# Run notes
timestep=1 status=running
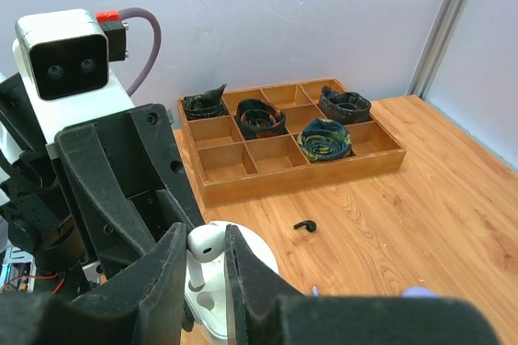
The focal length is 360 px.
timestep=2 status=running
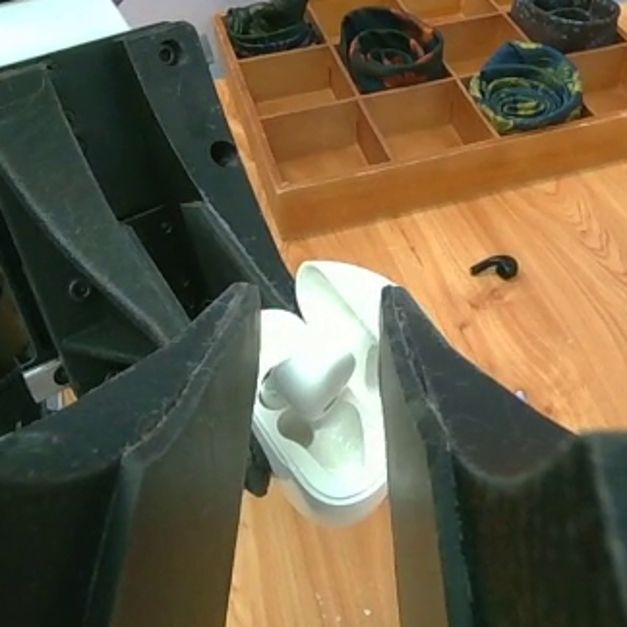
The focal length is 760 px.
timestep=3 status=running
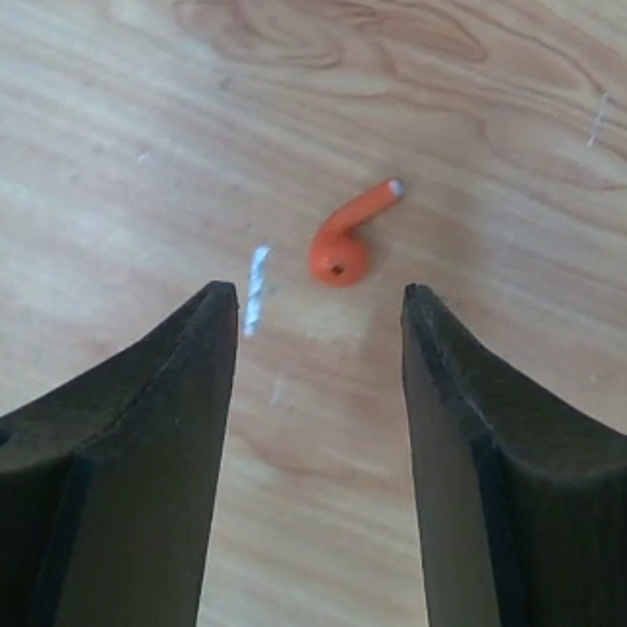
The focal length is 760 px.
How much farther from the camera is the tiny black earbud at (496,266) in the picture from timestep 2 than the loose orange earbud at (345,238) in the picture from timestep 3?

331 mm.

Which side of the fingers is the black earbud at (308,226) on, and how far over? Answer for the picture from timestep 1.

Right: 134 mm.

